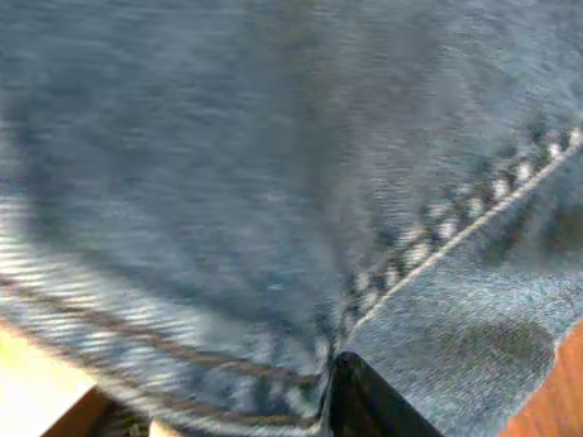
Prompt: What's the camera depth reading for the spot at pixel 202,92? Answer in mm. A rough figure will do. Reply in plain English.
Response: The z-distance from the camera to the spot at pixel 202,92 is 114mm.

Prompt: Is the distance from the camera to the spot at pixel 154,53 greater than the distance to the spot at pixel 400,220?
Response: no

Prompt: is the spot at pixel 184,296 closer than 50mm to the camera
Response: no

